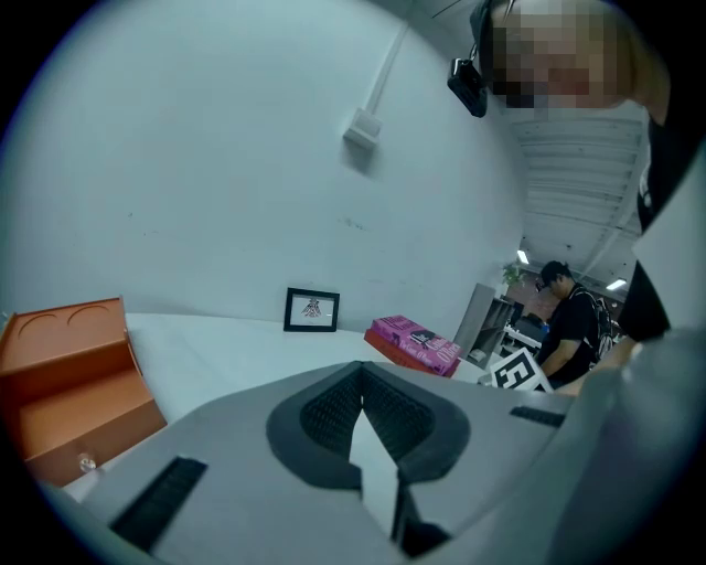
Is the spot at [424, 304] further away from the camera than the spot at [383, 128]? (Y/N)
Answer: Y
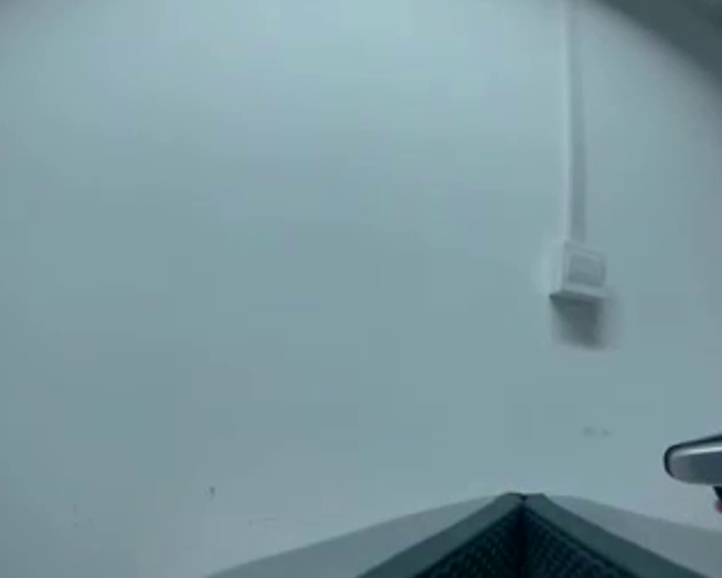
Is the spot at [498, 482] further away from the camera than the spot at [564, 118]? (Y/N)
Answer: N
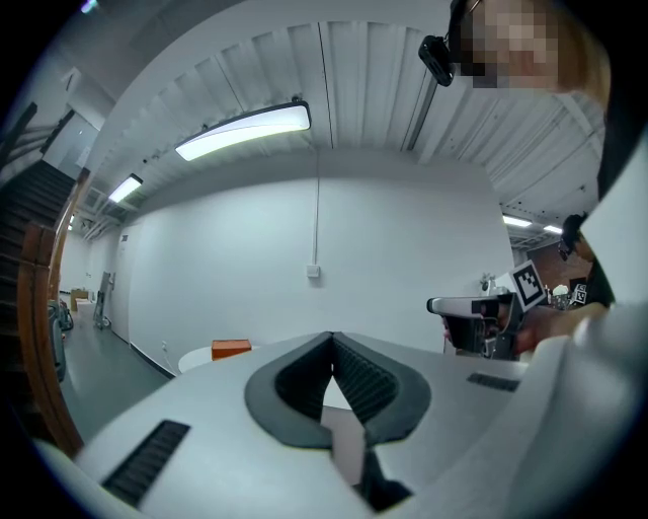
Is the spot at [431, 190] further away from the camera than the spot at [389, 307]? (Y/N)
Answer: Y
